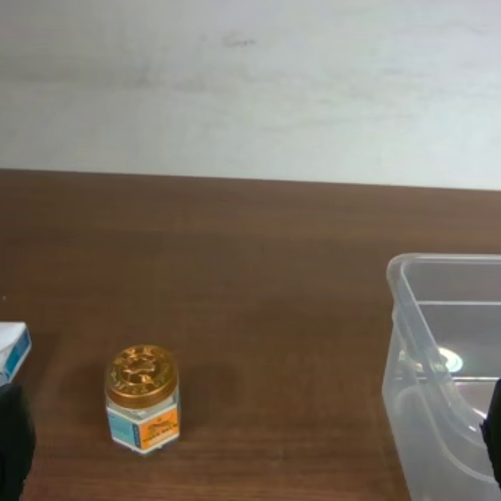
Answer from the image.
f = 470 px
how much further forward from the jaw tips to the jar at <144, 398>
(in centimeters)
11.7 centimeters

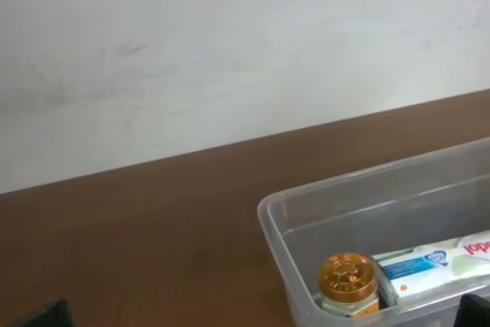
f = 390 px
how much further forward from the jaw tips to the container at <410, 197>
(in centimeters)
20.8 centimeters

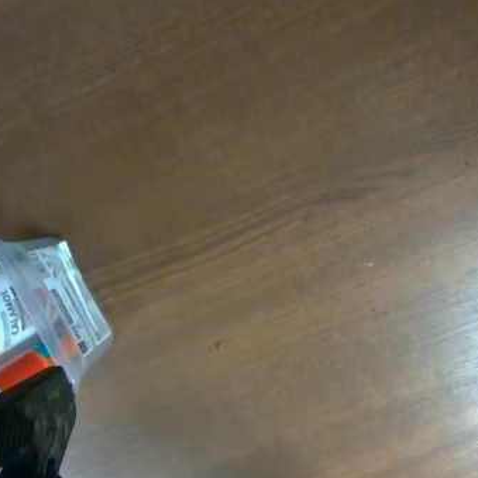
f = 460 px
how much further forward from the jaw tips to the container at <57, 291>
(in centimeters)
22.8 centimeters

